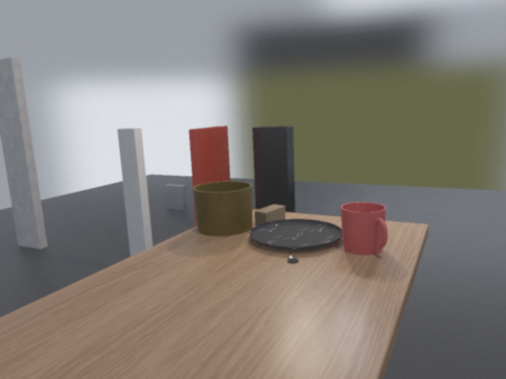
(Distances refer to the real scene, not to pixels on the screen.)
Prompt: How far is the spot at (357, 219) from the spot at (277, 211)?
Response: 33.1 centimetres

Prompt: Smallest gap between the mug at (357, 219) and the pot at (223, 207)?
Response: 26.4 centimetres

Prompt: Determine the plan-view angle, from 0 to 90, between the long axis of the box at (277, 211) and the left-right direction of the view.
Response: 51 deg

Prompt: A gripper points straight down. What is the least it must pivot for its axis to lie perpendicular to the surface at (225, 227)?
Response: 87 deg

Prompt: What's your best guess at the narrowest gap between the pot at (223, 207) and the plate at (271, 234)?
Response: 2.6 centimetres

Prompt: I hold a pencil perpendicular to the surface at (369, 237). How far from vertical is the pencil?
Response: 86 deg

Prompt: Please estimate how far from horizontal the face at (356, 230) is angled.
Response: 87 deg

